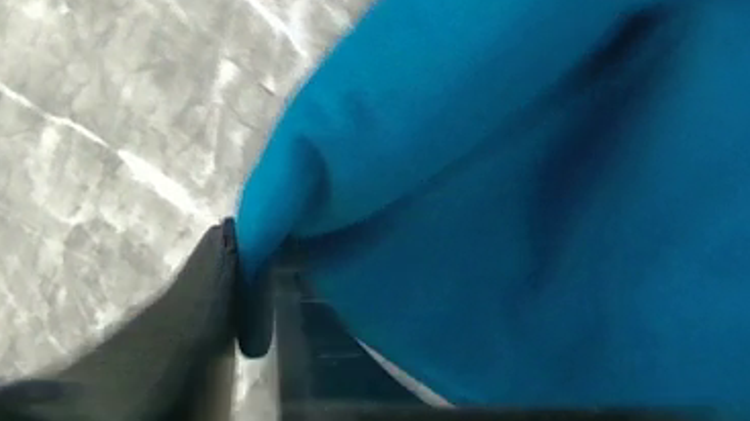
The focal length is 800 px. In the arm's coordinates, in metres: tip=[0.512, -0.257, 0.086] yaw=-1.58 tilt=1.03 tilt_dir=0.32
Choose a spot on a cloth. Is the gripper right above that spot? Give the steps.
Cloth: at (661, 70)
Spot straight below the gripper: (257, 249)
Gap right in the image ≈ 0.066 m
Gap up in the image ≈ 0.036 m
Image right, in the arm's axes = (cos(yaw), sin(yaw)) = (cos(-1.58), sin(-1.58)) = (-0.009, -1.000)
Image up, in the arm's axes = (-sin(yaw), cos(yaw)) = (1.000, -0.009)
Move = gap right × image right + gap up × image up = 0.066 × (-0.009, -1.000) + 0.036 × (1.000, -0.009) = (0.035, -0.066) m
Target = tip + move = (0.512, -0.257) + (0.035, -0.066) = (0.547, -0.323) m
Length of the move = √(0.035² + (-0.066)²) = 0.075 m
Lined up (within 0.02 m)? 0.075 ≥ 0.02, so no
